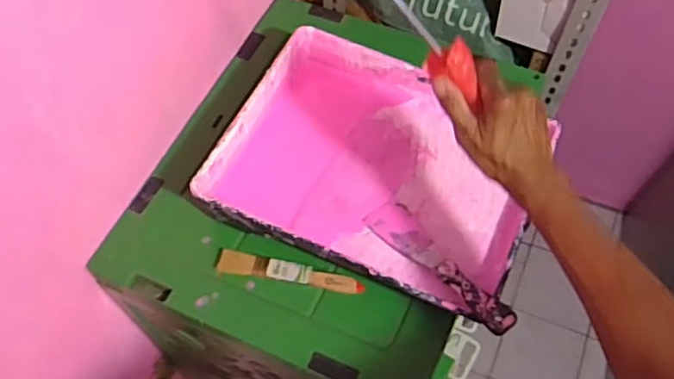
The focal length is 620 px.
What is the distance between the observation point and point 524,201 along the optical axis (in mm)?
525

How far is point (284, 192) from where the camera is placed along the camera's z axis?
734mm

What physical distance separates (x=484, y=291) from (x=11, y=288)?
482mm

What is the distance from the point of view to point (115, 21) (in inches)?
25.04

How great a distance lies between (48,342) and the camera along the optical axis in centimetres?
71.5

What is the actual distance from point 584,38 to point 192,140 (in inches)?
21.25

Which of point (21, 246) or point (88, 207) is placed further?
point (88, 207)

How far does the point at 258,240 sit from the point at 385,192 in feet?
0.526

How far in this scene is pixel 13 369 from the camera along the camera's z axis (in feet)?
2.219

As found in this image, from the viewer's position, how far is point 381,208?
725 mm

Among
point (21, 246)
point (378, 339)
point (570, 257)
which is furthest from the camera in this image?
point (378, 339)

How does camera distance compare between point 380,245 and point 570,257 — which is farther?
point 380,245

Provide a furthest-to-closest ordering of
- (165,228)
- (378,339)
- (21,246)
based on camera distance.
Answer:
(165,228), (378,339), (21,246)

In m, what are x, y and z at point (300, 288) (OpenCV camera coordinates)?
(-0.041, 0.113, 0.702)

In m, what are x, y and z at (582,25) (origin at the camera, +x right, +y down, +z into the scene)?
(0.323, -0.216, 0.818)

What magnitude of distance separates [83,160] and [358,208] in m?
0.305

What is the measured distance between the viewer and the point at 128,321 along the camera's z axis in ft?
2.785

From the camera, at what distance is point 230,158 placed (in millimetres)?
744

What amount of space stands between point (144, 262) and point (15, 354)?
0.537ft

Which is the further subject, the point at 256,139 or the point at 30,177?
the point at 256,139

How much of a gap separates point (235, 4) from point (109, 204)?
326 millimetres

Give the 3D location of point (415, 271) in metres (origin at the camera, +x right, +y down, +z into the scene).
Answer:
(0.086, 0.090, 0.677)

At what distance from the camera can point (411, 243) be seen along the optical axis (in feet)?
2.255
